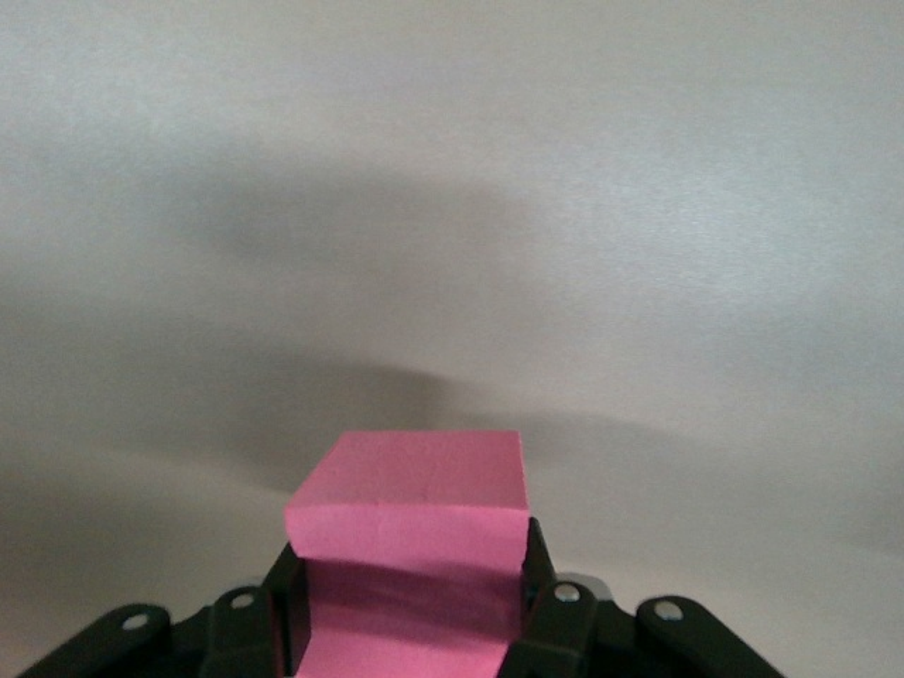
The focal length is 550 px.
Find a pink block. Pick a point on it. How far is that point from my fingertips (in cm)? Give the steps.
Where the fingertips would meet: pixel (419, 540), depth ≈ 16.4 cm
Pink block: pixel (406, 523), depth ≈ 12.7 cm
Ahead = object depth − fingertip depth = 12.7 − 16.4 = -3.7 cm
Right of the fingertips ≈ -0.1 cm
Down from the fingertips ≈ -1.7 cm
Distance = √(ahead² + right² + down²) = √((-3.7)² + (-0.1)² + (-1.7)²) = 4.1 cm
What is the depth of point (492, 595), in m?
0.129
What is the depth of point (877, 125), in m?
0.204
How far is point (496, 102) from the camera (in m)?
0.212
